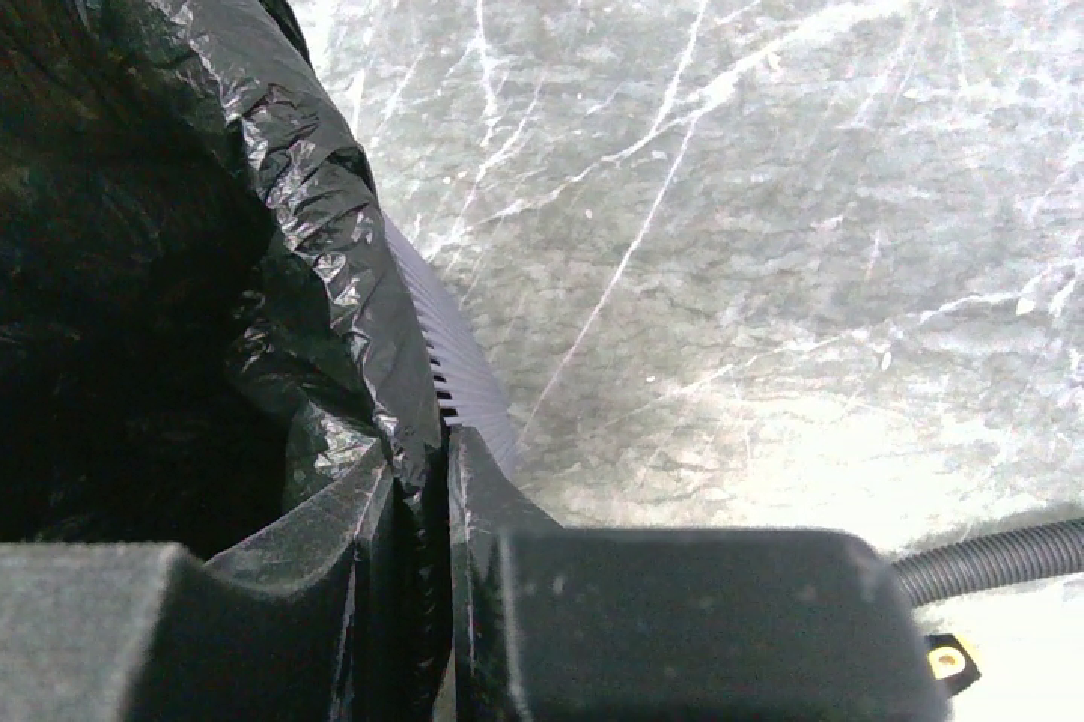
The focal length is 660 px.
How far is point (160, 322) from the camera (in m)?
0.226
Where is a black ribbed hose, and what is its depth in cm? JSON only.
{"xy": [1010, 557], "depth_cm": 33.4}
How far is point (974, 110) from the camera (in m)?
0.363
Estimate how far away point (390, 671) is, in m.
0.105
